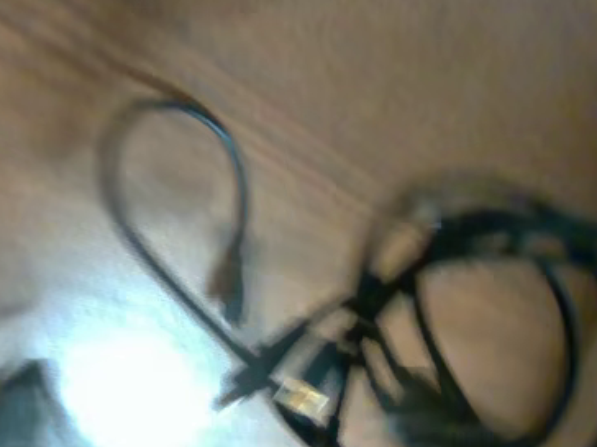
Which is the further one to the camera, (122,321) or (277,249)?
(277,249)

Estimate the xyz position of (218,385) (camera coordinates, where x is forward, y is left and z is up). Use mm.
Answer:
(370, 56, -113)

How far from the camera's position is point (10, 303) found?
0.26 m

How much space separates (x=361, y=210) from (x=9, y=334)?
25.5cm

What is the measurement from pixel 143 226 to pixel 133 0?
12.2 cm

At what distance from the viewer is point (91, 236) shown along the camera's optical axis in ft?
0.91

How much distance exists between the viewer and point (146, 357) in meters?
0.33

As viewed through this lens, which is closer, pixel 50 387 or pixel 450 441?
pixel 450 441

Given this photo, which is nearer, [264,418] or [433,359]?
[264,418]

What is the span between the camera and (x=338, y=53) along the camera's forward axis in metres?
0.35

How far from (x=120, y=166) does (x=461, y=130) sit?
11.68 inches

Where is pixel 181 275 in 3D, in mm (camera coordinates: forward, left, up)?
(323, 73, -32)

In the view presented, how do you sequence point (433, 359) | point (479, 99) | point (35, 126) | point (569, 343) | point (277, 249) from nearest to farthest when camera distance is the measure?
point (35, 126)
point (277, 249)
point (479, 99)
point (433, 359)
point (569, 343)

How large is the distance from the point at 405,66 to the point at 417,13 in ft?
0.12

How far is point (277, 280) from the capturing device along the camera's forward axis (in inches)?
14.81

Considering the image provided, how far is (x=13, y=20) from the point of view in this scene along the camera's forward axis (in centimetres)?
22.3

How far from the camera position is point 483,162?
495mm

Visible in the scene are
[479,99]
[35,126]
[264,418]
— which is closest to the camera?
[35,126]

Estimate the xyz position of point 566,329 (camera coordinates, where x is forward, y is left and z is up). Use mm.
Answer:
(726, -337, -135)

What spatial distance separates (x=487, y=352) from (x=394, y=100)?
1.109 ft

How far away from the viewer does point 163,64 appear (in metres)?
0.28

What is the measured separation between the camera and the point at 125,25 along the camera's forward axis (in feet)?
0.84

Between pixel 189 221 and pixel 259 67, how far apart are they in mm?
102
